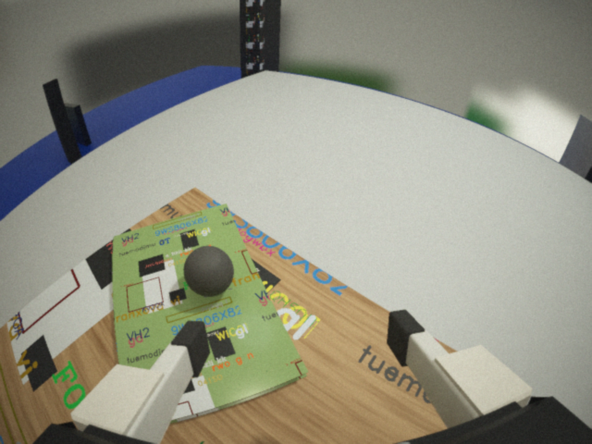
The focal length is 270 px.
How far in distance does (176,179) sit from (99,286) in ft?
0.589

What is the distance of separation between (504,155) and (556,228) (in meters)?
0.241

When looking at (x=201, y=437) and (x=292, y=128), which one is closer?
(x=201, y=437)

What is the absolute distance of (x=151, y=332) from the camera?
0.178 meters

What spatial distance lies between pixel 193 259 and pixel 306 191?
0.608 ft

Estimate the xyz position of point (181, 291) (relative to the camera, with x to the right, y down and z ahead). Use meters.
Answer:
(-0.095, 0.058, 0.208)

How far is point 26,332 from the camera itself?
16.0cm

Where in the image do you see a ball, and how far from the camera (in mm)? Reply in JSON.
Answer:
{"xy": [208, 271], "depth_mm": 183}

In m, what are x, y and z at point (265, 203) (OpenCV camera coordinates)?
(-0.036, -0.022, 0.316)

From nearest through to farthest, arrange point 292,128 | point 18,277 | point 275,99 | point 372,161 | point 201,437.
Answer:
point 201,437 < point 18,277 < point 372,161 < point 292,128 < point 275,99

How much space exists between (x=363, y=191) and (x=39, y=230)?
0.454 metres

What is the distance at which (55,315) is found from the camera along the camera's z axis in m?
0.182

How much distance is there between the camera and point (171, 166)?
0.370 metres

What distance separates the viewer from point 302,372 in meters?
0.167

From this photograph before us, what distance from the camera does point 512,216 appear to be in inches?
12.80

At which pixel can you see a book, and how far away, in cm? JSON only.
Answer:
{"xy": [228, 316], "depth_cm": 19.5}

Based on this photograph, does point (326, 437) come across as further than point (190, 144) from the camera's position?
No

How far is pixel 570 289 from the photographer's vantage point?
0.734 ft

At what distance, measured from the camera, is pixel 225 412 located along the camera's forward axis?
15.3 cm
